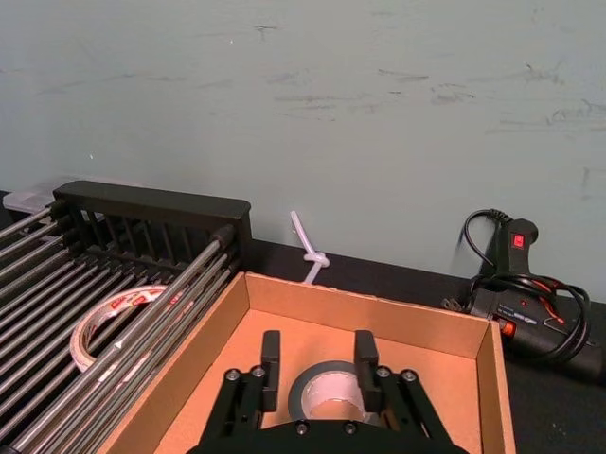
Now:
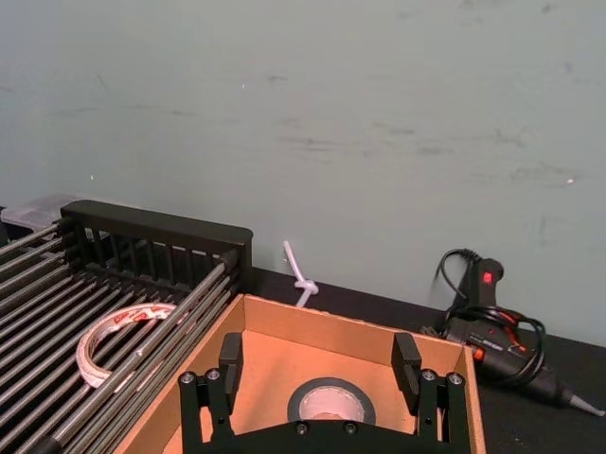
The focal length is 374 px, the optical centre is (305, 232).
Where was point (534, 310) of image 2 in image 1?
[574, 276]
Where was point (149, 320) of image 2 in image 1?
[148, 303]
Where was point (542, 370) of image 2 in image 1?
[584, 345]
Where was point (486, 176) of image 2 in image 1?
[515, 123]
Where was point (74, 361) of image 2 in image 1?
[69, 351]
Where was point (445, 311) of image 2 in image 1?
[470, 280]
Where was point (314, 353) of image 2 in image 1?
[324, 332]
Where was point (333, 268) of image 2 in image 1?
[345, 238]
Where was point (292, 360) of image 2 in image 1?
[299, 341]
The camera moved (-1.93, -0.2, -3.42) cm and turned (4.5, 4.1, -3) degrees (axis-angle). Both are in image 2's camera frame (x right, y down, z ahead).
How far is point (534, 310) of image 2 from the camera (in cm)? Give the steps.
Match in image 1: (574, 276)
Lens distortion: small
Corrected for the turn = (574, 276) rotated by (-4.5, -4.1, 3) degrees = (535, 316)
Parallax in y = 316 - 310 = 6 px, too small to triangulate
Depth ≈ 36.9 cm
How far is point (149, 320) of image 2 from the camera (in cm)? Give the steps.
Match in image 1: (148, 303)
Lens distortion: small
Corrected for the turn = (148, 303) rotated by (-4.5, -4.1, 3) degrees = (108, 327)
Parallax in x = 108 - 149 = -41 px
Pixels from centre = 108 - 305 = -197 px
Depth = (focal length × move right - pixels from centre × move ahead) / parallax = (374 × (-1.93) - (-197) × (-3.42)) / (-41) = (-721.82 - 673.74) / (-41) = -1395.56 / (-41) = 34.0 cm
